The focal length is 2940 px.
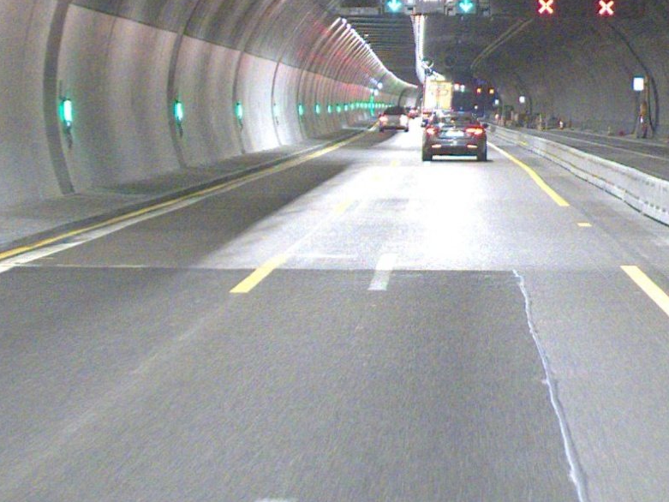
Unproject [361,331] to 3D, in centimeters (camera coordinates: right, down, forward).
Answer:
(18, 54, 1956)

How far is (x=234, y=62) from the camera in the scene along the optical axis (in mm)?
74477

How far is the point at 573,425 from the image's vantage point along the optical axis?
13.9 m

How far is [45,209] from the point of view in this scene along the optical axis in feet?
124

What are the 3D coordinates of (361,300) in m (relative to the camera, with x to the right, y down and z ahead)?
(0.21, 0.37, 22.58)

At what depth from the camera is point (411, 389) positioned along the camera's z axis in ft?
51.4

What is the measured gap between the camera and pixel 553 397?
15185 millimetres

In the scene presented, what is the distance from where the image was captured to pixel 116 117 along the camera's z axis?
50583 millimetres

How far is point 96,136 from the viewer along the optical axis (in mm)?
47418

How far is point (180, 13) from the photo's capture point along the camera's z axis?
5929cm

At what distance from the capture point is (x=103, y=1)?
47181 mm
